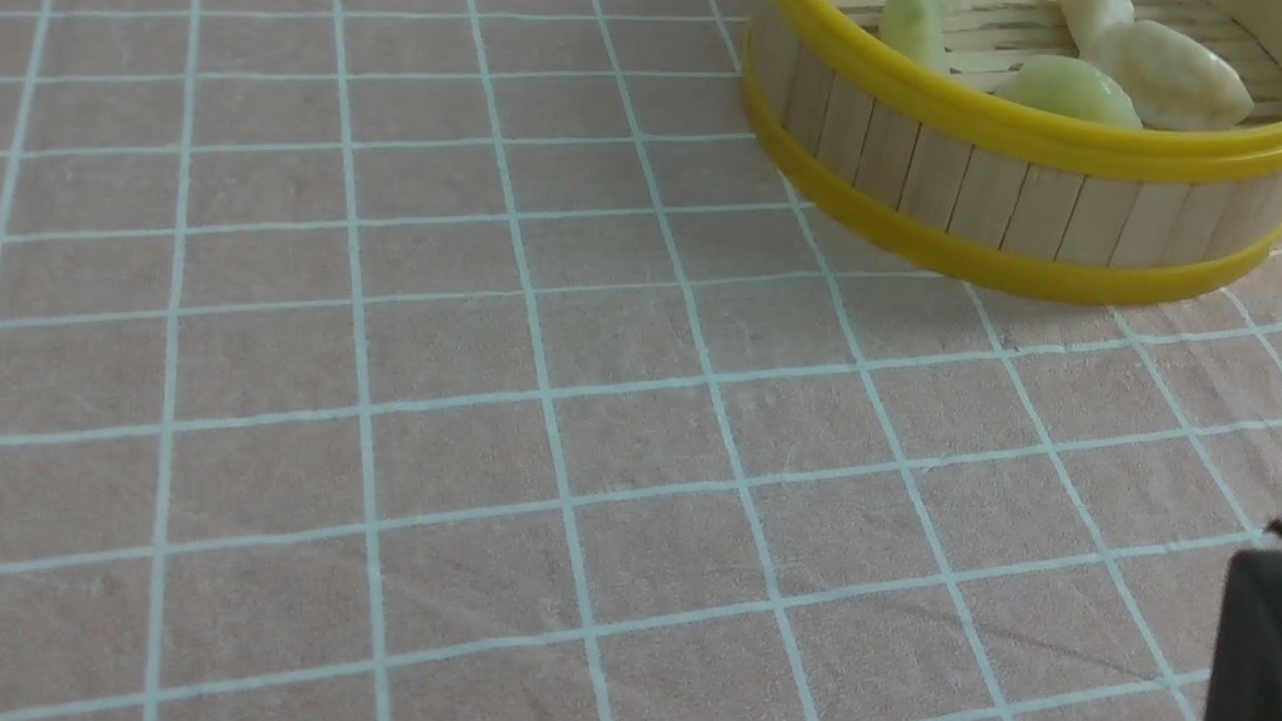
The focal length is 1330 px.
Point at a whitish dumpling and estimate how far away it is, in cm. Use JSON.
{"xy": [1059, 83], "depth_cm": 45.2}
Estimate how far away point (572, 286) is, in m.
0.417
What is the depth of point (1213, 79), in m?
0.475
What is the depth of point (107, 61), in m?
0.450
